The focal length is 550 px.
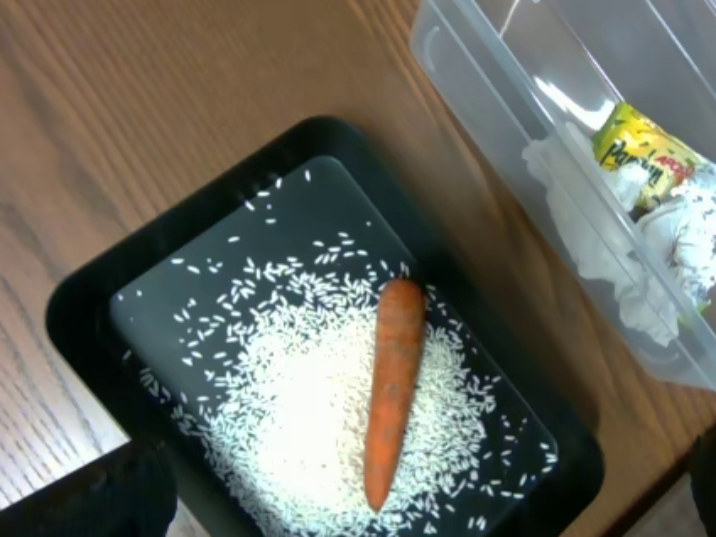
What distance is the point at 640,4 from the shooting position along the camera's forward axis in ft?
1.035

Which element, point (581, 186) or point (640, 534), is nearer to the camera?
point (581, 186)

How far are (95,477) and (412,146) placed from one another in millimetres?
300

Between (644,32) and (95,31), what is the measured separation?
1.088ft

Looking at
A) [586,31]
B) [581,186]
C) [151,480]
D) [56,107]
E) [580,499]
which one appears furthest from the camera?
[586,31]

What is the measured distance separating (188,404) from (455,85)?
0.796 feet

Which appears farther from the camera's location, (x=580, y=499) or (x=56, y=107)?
(x=56, y=107)

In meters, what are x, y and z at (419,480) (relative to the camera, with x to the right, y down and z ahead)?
(0.037, 0.127, 0.325)

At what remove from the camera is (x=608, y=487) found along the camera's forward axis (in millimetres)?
341

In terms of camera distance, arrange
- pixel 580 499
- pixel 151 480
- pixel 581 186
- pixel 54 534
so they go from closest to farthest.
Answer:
pixel 54 534
pixel 151 480
pixel 581 186
pixel 580 499

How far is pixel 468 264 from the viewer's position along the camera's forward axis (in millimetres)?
347

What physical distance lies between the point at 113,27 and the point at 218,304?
174 mm

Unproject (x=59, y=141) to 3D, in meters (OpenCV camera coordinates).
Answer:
(-0.165, -0.071, 0.329)

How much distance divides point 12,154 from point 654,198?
0.376 meters

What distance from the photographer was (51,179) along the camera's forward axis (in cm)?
32.6

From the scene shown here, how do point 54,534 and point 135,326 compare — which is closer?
point 54,534

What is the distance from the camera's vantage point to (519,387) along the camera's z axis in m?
0.338

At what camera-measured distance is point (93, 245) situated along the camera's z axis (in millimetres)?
324

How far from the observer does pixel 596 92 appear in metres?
0.367

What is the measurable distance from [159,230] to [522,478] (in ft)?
0.849

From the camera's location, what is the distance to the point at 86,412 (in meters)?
0.315

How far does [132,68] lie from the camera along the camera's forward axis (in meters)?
0.338

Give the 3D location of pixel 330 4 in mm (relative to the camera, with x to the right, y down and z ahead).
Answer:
(-17, -170, 357)
